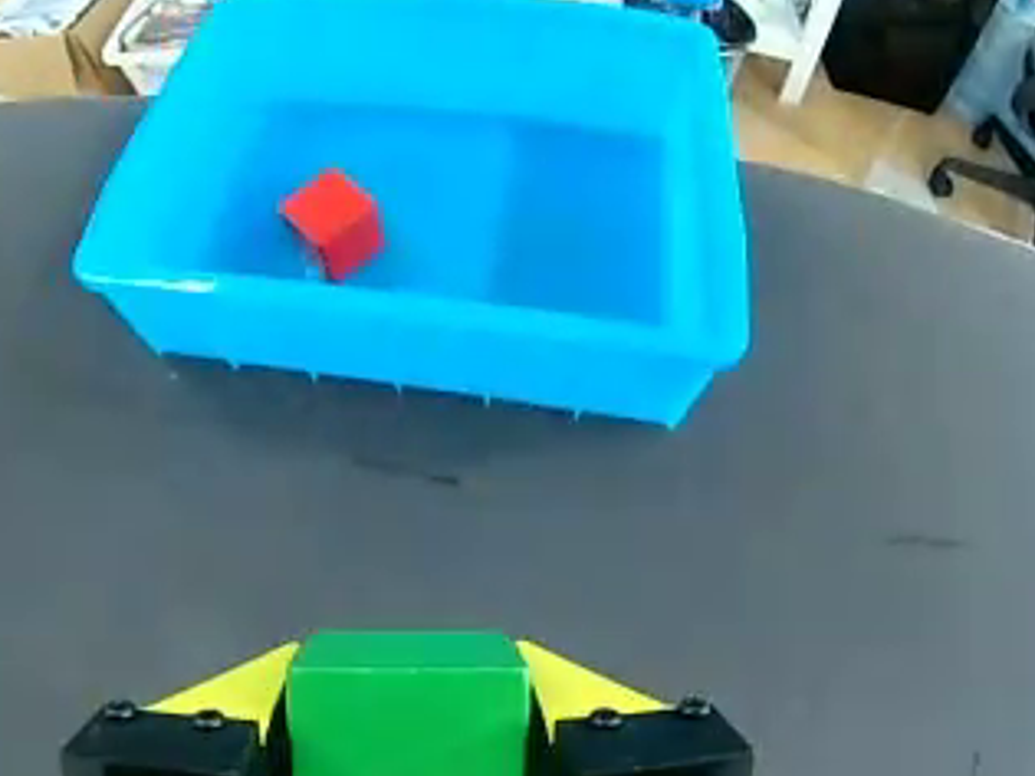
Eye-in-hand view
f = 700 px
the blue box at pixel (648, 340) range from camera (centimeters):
19
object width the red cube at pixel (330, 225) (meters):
0.03
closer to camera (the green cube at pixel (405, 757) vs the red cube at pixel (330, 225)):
green cube
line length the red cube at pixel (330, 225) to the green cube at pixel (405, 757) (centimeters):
21
